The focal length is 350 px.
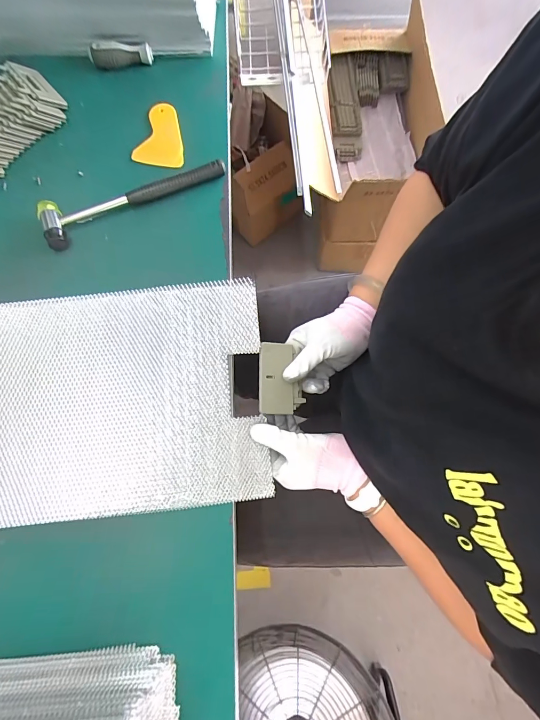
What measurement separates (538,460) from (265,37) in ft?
3.266

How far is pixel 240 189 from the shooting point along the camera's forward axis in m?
1.008

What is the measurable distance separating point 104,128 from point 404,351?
0.518 meters

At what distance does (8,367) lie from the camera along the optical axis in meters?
0.402

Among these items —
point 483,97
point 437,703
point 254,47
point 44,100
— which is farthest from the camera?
point 437,703

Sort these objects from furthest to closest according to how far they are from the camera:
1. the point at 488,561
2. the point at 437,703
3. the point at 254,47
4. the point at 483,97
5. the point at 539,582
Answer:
the point at 437,703, the point at 254,47, the point at 483,97, the point at 488,561, the point at 539,582

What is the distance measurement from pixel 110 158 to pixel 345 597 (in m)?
1.198

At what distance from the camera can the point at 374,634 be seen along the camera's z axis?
3.208ft

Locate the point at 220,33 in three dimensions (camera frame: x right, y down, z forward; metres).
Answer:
(-0.076, -0.500, 0.529)

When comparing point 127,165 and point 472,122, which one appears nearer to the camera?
point 472,122

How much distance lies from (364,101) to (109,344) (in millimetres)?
1029

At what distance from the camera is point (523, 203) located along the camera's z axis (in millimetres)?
210

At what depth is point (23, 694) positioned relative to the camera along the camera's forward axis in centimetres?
30.1

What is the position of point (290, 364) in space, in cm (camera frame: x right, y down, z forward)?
(2.5, 0.5, 41.4)

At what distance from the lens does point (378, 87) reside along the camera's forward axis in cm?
97.0

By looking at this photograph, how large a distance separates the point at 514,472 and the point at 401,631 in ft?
3.552

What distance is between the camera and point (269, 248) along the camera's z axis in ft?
4.116

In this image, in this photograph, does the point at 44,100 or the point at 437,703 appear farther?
the point at 437,703

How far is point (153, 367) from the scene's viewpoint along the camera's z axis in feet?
1.315

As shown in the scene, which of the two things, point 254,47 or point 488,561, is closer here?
point 488,561

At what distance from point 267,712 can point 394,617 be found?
1.500ft

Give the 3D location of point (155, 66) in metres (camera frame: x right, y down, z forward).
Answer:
(-0.170, -0.434, 0.512)

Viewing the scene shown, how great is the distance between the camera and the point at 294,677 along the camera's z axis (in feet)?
2.584
